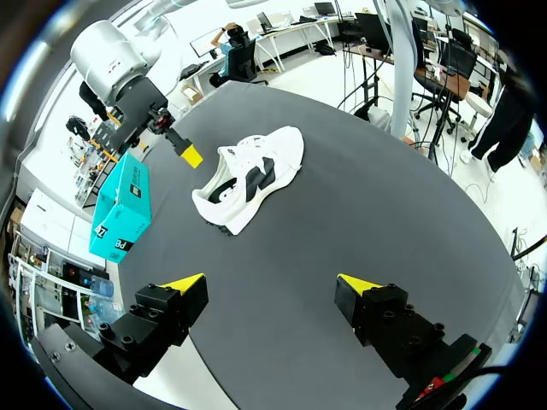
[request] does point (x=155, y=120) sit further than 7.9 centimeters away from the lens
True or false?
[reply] True
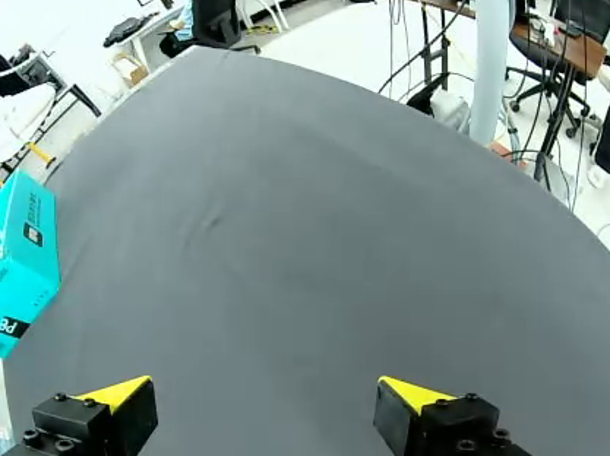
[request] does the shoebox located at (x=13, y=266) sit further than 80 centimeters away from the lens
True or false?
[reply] False
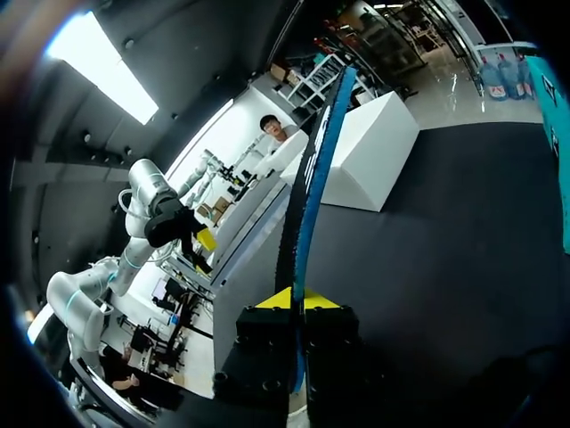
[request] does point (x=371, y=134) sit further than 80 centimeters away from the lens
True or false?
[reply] False
